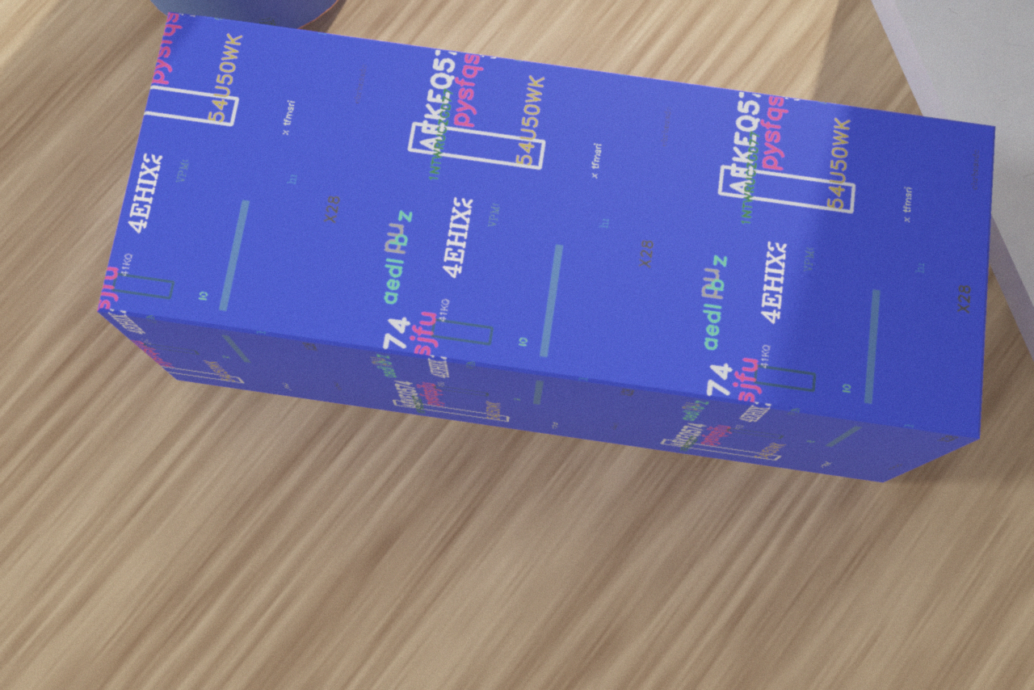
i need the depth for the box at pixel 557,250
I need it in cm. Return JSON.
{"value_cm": 28.2}

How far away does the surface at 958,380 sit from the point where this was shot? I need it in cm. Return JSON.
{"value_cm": 27.6}

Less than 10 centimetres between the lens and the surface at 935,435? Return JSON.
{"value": false}

